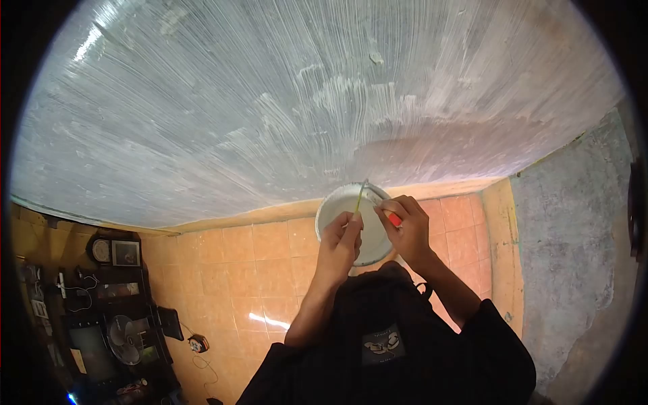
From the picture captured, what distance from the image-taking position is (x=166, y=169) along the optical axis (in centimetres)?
47.3

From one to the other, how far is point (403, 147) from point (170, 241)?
82.55 inches

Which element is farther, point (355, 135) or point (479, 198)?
point (479, 198)

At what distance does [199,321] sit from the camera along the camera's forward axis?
4.674ft

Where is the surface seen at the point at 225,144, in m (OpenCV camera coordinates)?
(-0.252, -0.158, 0.449)

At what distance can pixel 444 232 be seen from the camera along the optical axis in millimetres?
1427

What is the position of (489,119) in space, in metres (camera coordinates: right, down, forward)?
(0.461, -0.257, 0.417)

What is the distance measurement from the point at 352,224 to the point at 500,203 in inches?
60.83

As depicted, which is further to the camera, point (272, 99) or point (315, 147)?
point (315, 147)

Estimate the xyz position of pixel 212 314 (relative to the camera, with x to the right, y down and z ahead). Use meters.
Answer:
(-1.010, 0.929, 1.449)

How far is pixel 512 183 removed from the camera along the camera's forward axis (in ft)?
3.323

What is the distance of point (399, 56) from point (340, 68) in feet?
0.327

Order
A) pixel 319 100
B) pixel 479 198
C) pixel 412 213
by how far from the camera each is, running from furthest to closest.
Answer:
pixel 479 198
pixel 319 100
pixel 412 213

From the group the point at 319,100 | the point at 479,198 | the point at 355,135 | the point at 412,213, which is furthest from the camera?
the point at 479,198

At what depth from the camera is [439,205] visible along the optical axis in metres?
1.459

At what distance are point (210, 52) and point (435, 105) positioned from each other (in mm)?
454

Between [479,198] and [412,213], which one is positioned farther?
[479,198]

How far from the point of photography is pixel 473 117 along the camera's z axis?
0.422 m

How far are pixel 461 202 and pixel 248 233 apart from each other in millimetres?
1741

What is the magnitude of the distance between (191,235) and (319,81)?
6.067 feet

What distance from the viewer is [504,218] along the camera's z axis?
45.78 inches

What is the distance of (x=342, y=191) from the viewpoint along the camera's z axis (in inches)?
18.35

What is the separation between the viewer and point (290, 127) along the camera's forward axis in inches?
17.20
